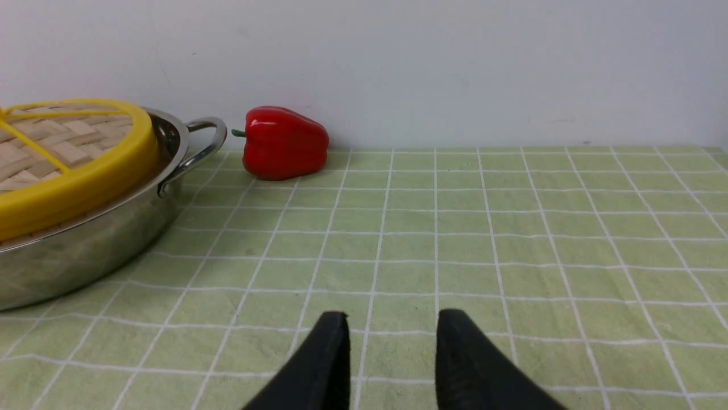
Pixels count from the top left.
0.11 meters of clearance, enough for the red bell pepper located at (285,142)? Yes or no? Yes.
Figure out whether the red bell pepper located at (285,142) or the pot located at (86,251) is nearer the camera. The pot.
